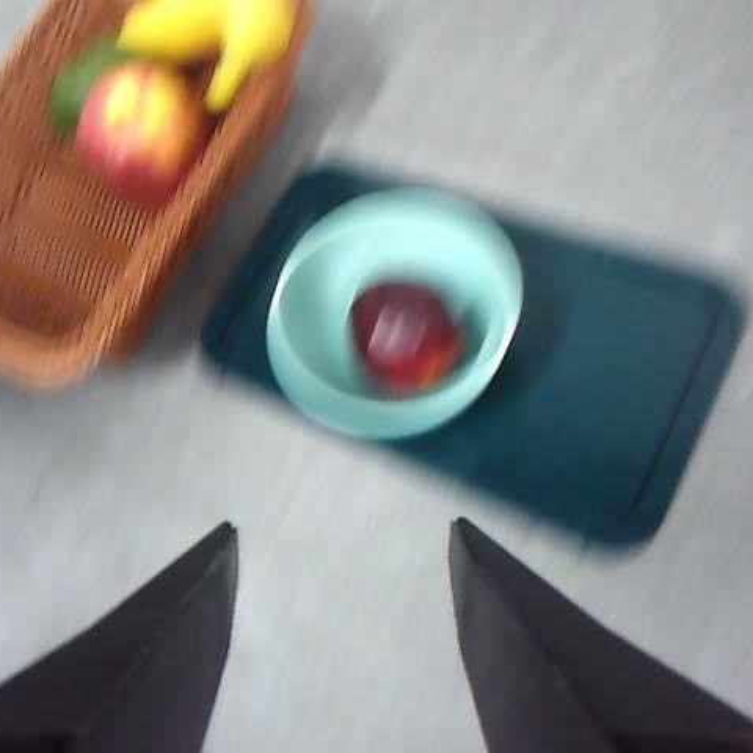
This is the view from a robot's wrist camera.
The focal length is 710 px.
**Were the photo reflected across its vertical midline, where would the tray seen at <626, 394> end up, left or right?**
Left.

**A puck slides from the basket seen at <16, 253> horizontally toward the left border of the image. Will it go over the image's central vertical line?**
No.

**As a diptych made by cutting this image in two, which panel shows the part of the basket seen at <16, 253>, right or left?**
Left.

